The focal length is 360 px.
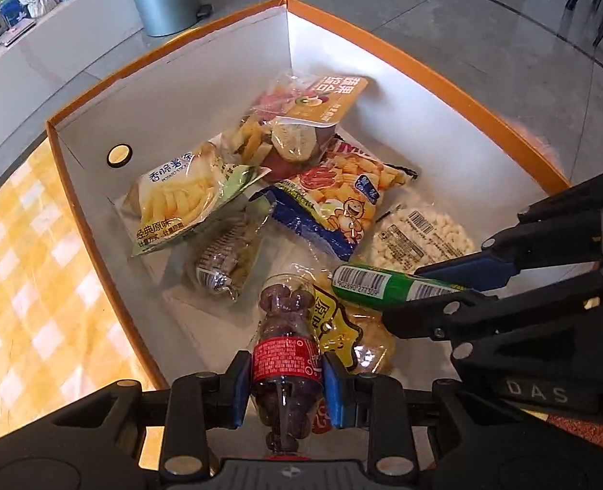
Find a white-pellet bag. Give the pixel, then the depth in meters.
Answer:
(418, 238), 0.224 meters

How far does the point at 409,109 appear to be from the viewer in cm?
23.4

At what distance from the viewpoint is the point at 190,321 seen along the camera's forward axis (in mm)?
220

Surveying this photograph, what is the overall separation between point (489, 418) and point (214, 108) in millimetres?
295

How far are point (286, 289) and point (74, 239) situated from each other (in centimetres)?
21.4

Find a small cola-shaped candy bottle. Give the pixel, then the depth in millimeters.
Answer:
[286,344], 132 millimeters

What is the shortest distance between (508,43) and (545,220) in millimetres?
1468

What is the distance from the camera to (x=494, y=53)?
1053 mm

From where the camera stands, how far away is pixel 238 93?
0.295m

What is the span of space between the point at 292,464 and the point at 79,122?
0.244 m

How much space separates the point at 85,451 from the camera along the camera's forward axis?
5.2cm

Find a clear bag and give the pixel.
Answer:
[226,257]

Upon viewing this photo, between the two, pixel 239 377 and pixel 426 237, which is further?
pixel 426 237

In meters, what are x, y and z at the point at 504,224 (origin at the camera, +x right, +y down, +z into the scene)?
(0.138, -0.016, 0.216)

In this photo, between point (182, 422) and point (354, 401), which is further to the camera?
point (354, 401)

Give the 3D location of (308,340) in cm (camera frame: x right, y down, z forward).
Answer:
(0.3, 3.8, 13.9)

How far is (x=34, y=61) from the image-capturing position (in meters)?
0.913

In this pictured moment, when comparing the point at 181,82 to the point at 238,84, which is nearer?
the point at 181,82

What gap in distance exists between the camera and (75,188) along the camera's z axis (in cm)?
16.6

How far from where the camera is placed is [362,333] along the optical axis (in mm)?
184

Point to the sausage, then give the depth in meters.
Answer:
(385, 283), 0.163 meters

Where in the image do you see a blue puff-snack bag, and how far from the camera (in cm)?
(336, 199), 22.4 cm

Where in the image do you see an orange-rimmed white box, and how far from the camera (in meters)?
[201,98], 0.272 meters
